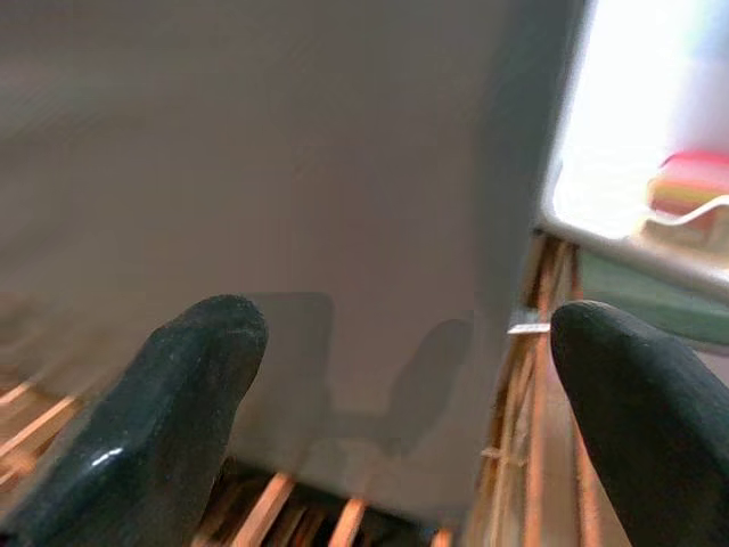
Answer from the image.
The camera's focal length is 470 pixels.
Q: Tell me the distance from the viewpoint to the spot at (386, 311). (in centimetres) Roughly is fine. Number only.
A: 18
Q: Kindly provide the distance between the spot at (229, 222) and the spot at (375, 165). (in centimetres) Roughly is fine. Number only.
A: 7
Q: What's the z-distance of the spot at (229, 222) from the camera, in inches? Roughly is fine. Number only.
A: 7
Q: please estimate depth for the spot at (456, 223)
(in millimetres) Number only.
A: 153
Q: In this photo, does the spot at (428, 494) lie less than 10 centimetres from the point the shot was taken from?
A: No
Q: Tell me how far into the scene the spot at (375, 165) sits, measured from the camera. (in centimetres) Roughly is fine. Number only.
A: 15
